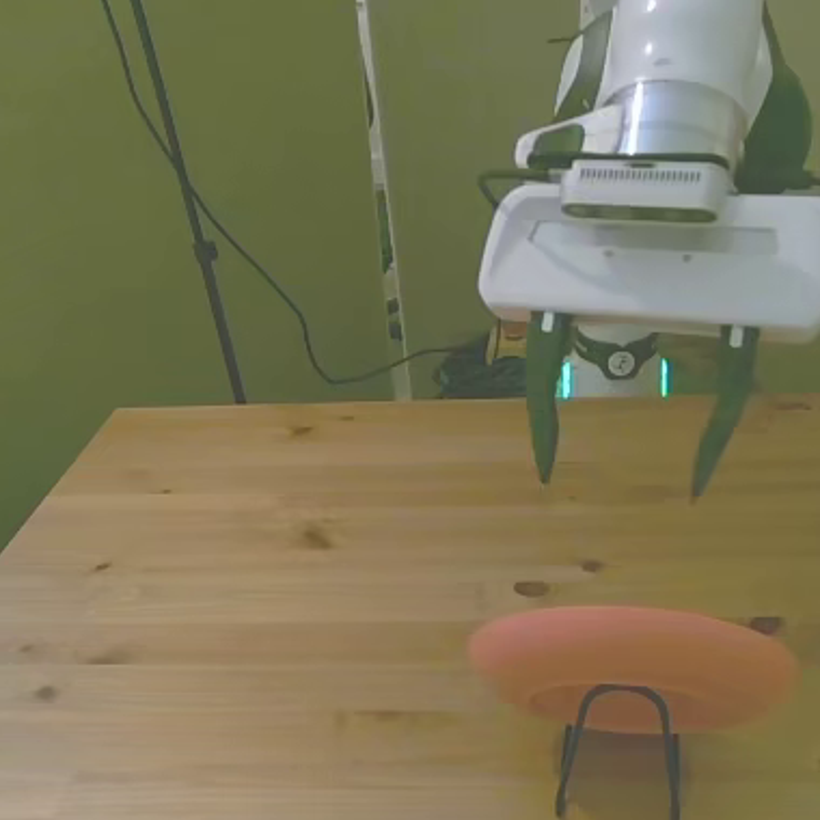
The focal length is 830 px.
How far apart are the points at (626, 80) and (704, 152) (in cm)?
6.5
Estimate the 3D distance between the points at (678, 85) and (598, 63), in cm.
8.1
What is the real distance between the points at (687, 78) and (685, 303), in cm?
12.1
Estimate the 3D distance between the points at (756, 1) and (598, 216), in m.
0.148
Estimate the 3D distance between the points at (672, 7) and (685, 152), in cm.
8.5
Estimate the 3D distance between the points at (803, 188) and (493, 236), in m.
0.178
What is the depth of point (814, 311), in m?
0.442
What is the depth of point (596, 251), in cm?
48.3
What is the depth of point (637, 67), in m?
0.471
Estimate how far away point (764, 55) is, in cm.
60.5
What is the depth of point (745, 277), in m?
0.455
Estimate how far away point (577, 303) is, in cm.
48.2
